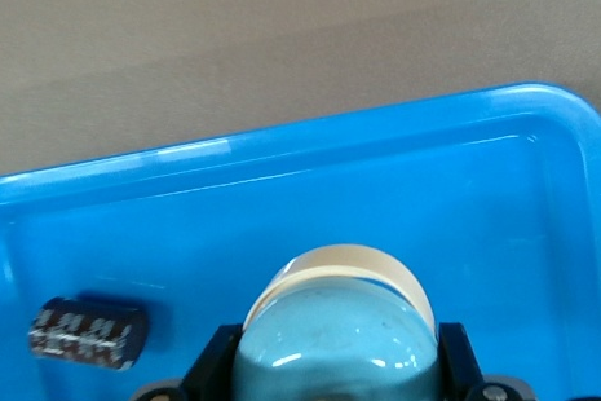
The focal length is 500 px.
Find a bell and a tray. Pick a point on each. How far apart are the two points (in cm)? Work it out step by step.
Bell: pixel (335, 349), depth ≈ 12.0 cm
Tray: pixel (575, 237), depth ≈ 22.7 cm
Offset in the image plane ≈ 10.2 cm
Depth offset = 22.7 − 12.0 = 10.7 cm
Total distance = √(offset in the image plane² + depth offset²) = √(10.2² + 10.7²) = 14.8 cm
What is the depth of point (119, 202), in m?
0.259
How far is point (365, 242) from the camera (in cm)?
25.3
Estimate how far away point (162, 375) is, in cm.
27.3
